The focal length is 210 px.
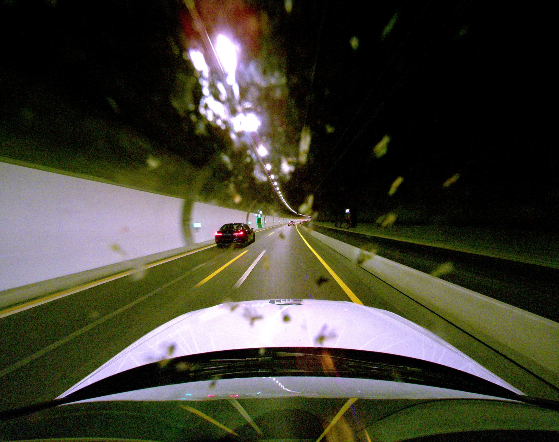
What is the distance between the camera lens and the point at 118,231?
8.58 meters

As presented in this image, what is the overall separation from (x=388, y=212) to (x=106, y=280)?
21507mm

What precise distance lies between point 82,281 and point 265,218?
50482mm

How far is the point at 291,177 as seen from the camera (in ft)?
104

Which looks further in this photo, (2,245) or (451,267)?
(451,267)

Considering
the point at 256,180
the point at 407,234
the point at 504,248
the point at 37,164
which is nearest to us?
the point at 37,164

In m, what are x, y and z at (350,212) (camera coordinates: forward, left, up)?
(31.23, -9.97, 1.04)

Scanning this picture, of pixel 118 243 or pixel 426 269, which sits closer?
pixel 426 269

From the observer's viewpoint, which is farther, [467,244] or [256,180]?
[256,180]

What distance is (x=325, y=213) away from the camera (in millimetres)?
59605

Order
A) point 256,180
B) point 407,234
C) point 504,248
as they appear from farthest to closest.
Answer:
1. point 256,180
2. point 407,234
3. point 504,248

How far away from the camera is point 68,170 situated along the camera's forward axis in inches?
250

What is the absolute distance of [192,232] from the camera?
1496 centimetres

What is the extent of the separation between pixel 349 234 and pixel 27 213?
74.5 ft

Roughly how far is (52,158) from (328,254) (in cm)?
977

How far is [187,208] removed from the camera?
1420 cm

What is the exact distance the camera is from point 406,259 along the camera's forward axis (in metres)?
7.91

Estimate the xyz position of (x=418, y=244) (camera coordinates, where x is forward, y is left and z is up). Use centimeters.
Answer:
(1273, -821, -146)

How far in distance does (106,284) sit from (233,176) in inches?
572

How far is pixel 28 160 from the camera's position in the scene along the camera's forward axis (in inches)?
212

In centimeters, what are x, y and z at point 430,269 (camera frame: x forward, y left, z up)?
(625, -440, -147)

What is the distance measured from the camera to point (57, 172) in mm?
6075

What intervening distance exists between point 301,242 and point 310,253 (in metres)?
5.02
